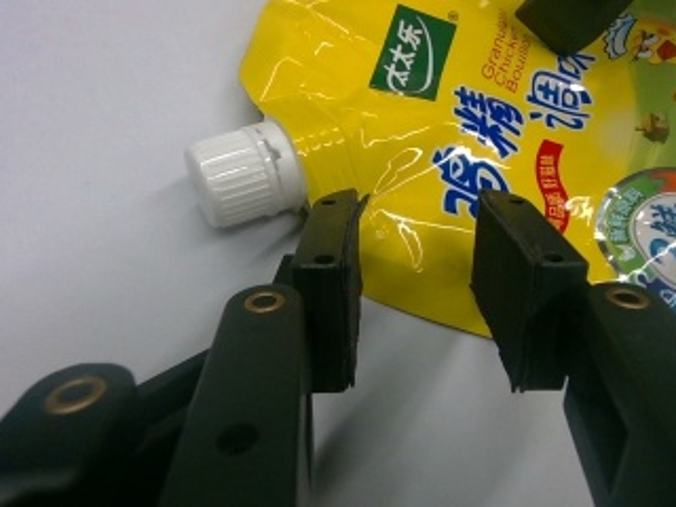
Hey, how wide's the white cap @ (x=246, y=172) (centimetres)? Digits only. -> 2.4
